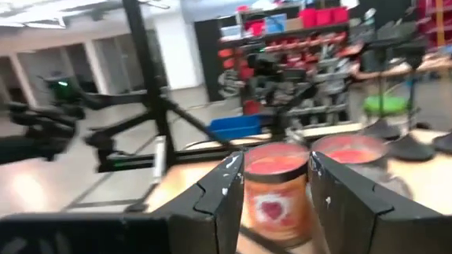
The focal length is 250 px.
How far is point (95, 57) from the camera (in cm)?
502.3
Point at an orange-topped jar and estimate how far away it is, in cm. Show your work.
Position in the image: (276, 160)
Opposite edges: (276, 143), (277, 242)
Size in the image = sqrt((277 - 276)^2 + (242 - 143)^2) = 99 px
Real size ≈ 10.8 cm
Depth = focal length * real size / size in the image = 250 * 10.8 / 99 = 27.3 cm
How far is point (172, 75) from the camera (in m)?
5.857
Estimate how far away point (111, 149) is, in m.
0.898
